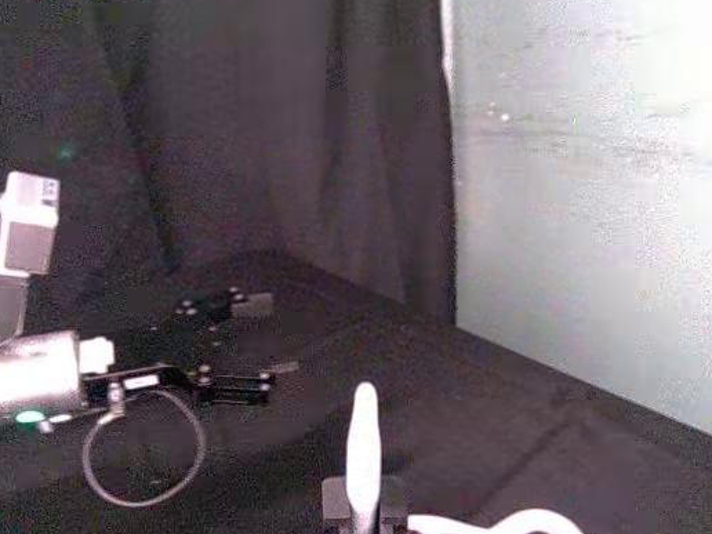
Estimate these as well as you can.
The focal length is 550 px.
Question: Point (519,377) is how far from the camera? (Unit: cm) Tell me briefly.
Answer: Point (519,377) has a depth from the camera of 52.7 cm.

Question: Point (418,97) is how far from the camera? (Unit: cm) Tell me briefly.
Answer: Point (418,97) has a depth from the camera of 87.8 cm.

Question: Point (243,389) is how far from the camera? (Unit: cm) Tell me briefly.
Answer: Point (243,389) has a depth from the camera of 38.0 cm.

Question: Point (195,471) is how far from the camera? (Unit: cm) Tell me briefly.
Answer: Point (195,471) has a depth from the camera of 40.2 cm.

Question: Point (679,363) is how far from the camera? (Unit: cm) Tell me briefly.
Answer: Point (679,363) has a depth from the camera of 75.8 cm.

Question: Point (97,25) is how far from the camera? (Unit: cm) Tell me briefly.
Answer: Point (97,25) has a depth from the camera of 68.3 cm.

